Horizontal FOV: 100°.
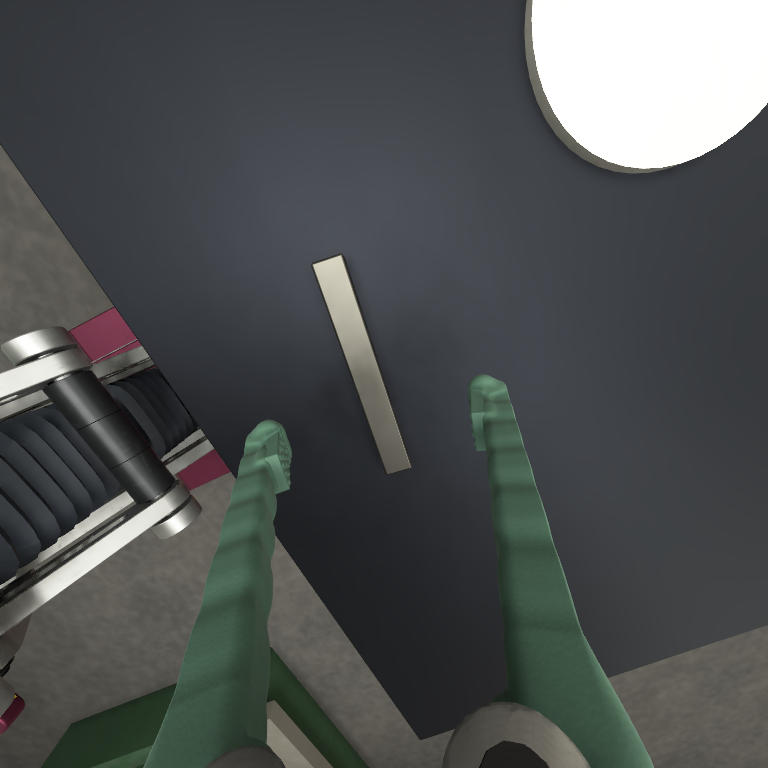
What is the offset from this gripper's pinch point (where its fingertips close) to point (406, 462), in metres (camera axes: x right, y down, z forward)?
(0.023, 0.048, 0.099)

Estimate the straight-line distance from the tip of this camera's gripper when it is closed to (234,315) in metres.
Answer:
0.156

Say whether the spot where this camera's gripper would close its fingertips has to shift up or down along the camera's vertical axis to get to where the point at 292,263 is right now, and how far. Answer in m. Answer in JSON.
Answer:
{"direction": "up", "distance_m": 0.109}

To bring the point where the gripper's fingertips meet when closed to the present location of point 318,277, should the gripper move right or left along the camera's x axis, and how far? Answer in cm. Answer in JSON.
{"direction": "left", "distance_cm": 4.3}

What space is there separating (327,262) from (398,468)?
6.79 inches

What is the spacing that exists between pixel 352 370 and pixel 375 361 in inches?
0.75

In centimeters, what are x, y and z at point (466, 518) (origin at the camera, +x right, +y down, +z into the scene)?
(8.0, 13.1, 31.1)

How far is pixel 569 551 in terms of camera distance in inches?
12.81

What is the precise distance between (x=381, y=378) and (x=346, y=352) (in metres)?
0.034

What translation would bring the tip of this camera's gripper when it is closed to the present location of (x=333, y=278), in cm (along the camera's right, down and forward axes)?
(-3.2, -9.3, 5.5)

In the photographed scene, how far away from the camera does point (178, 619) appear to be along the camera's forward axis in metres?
1.360

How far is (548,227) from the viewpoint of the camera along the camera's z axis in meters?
0.238

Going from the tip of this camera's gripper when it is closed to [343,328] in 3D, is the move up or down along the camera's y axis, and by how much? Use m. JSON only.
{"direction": "up", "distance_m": 0.059}

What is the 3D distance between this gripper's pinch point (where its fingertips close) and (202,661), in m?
0.122

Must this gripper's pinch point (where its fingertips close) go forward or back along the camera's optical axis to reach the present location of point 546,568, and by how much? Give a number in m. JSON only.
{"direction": "back", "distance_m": 0.111}

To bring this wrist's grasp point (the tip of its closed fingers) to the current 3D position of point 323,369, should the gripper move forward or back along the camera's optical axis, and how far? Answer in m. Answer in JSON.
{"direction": "forward", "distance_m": 0.092}

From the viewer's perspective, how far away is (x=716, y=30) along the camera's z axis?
7.65 inches

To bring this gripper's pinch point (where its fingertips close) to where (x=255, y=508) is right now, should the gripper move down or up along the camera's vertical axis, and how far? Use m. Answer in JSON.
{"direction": "down", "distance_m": 0.022}

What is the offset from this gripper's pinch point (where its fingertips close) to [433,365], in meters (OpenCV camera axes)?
(0.045, -0.034, 0.094)

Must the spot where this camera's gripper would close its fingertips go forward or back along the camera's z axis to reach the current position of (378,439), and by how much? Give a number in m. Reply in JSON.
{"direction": "forward", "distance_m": 0.092}
